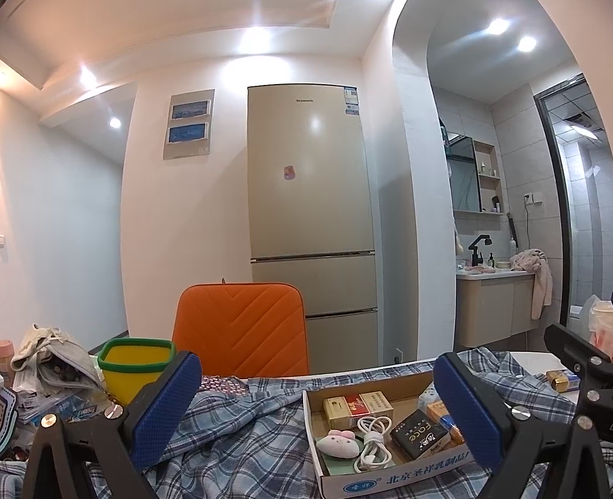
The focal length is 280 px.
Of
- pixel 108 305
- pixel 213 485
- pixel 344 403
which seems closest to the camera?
pixel 213 485

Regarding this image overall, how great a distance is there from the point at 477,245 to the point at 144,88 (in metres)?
2.71

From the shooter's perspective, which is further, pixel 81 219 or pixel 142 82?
pixel 81 219

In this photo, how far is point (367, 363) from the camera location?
1.12 m

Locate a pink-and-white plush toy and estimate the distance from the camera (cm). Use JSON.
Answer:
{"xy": [338, 443], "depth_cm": 23.3}

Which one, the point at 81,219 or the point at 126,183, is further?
the point at 81,219

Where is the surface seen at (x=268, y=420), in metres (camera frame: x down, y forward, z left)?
(0.241, 0.335, 0.057)

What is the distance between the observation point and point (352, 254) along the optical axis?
1.14 meters

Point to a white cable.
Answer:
(373, 443)

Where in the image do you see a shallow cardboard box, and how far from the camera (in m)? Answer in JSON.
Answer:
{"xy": [384, 480], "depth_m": 0.179}

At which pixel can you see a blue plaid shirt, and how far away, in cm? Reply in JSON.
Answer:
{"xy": [245, 467], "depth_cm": 21.8}

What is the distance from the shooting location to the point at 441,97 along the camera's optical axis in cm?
179.9

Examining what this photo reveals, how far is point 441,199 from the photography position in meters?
1.28

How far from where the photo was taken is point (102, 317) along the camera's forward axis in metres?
2.58

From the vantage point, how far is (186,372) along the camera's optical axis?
0.296ft

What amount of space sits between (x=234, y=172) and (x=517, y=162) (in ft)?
7.05

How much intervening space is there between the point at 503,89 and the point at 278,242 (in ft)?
7.40

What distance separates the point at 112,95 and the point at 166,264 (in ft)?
5.34

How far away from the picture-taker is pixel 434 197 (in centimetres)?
127.6

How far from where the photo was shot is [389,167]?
1511 millimetres

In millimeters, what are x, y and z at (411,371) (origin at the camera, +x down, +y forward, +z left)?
(237, 475, -208)
